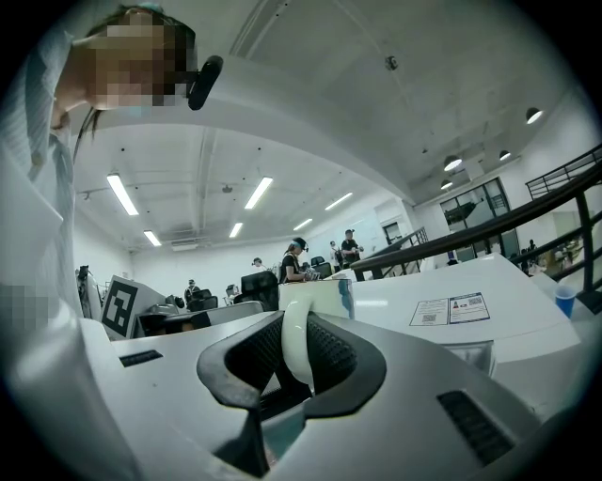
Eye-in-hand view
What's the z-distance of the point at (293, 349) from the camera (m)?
0.08
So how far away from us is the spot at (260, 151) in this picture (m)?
2.66
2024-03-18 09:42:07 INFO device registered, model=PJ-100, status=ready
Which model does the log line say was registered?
PJ-100
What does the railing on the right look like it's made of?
It looks like it's made of dark painted metal.
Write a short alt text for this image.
Fisheye view of a dark gripper around a curved white object in a bright room with people working in the background.
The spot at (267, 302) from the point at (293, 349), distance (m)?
1.22
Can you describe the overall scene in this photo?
A fisheye view shows a bright indoor workspace with white walls, long ceiling lights and several people in the background. A dark gripper holds a curved white object in the foreground, and a person with a blurred face leans in at the upper left. A dark railing runs along the right side.
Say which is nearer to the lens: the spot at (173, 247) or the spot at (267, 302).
spot at (267, 302)
